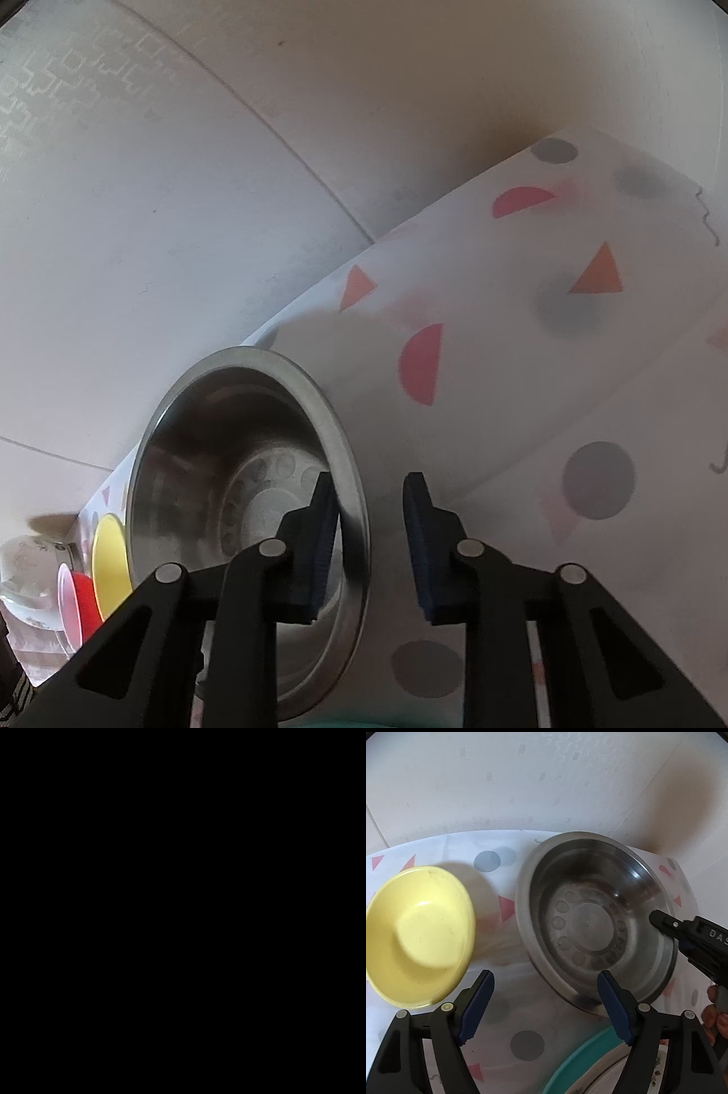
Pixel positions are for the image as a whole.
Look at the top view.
Input: For this image, determine the depth of the point at (x=442, y=464).
[a] 25.2 cm
[b] 14.4 cm
[c] 44.1 cm
[d] 8.2 cm
Output: b
Input: For this image, determine the depth of the point at (x=174, y=167).
[a] 10.5 cm
[b] 6.8 cm
[c] 16.4 cm
[d] 25.4 cm
Output: c
Input: For this image, determine the depth of the point at (x=440, y=96).
[a] 29.1 cm
[b] 18.3 cm
Output: b
Input: For this image, determine the depth of the point at (x=534, y=338).
[a] 28.5 cm
[b] 14.2 cm
[c] 57.2 cm
Output: b
Input: For this image, determine the depth of the point at (x=213, y=211).
[a] 35.5 cm
[b] 19.8 cm
Output: b
Input: For this image, determine the depth of the point at (x=494, y=168).
[a] 11.2 cm
[b] 19.5 cm
Output: b
Input: Could you estimate how far the point at (x=521, y=195) is from the camera?
[a] 27.8 cm
[b] 17.5 cm
Output: b
Input: How distant is the point at (x=534, y=338) from the point at (x=213, y=211)?
[a] 20.5 cm
[b] 29.4 cm
Output: a
